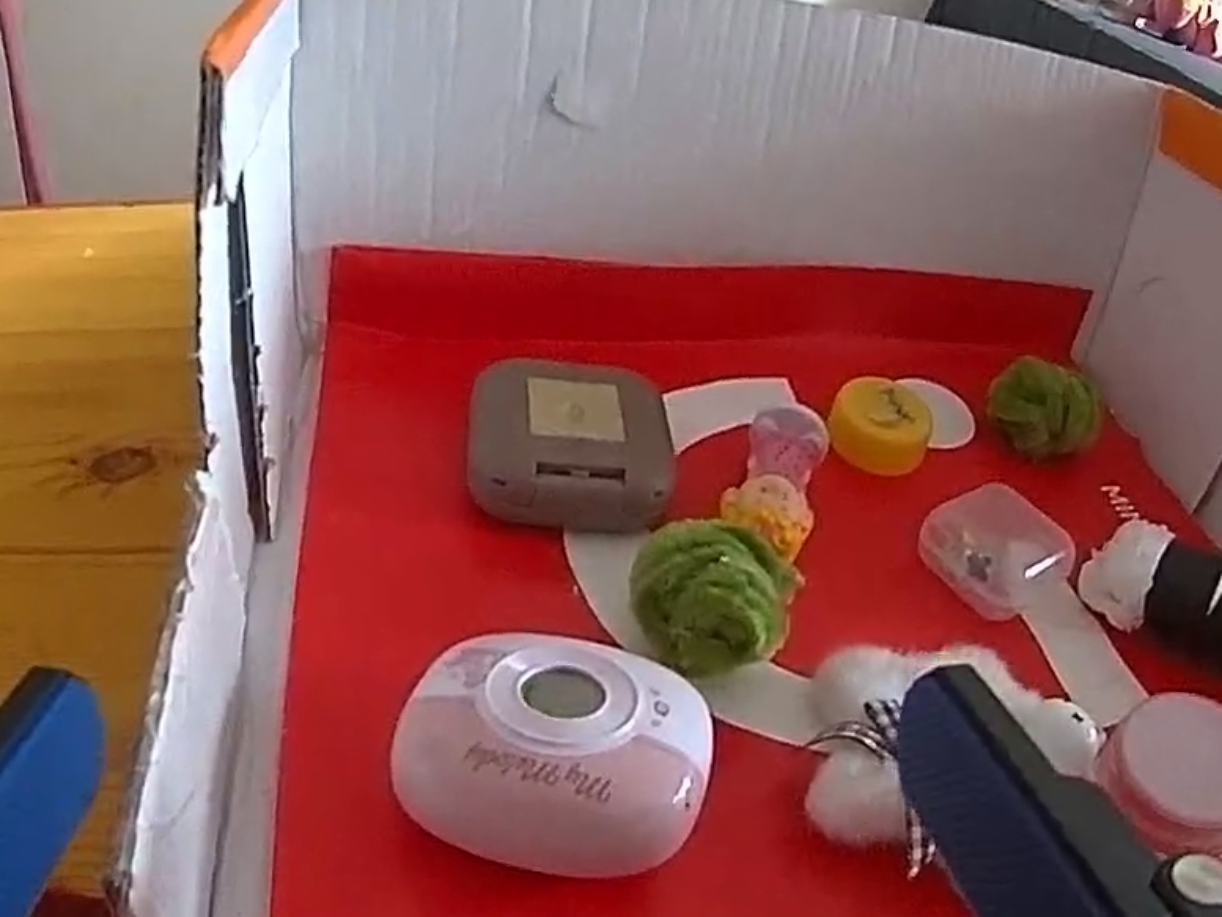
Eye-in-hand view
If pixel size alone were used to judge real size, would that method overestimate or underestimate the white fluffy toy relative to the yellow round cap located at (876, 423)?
overestimate

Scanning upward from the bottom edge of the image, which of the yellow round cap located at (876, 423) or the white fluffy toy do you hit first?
the white fluffy toy

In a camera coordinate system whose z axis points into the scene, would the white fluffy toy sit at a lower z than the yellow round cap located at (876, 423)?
yes

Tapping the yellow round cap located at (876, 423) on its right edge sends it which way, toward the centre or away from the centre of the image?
toward the centre

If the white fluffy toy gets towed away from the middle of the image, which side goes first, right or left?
right

